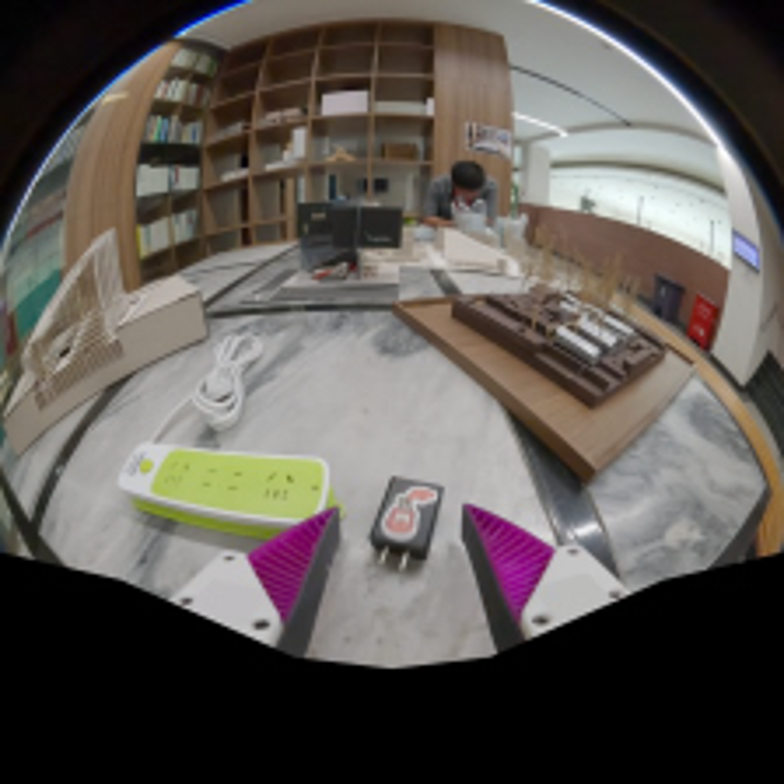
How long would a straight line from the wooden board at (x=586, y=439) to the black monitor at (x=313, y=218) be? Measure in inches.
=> around 31in
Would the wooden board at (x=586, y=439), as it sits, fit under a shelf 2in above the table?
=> yep
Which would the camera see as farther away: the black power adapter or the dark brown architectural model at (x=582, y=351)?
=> the dark brown architectural model
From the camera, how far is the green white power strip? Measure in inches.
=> around 7in
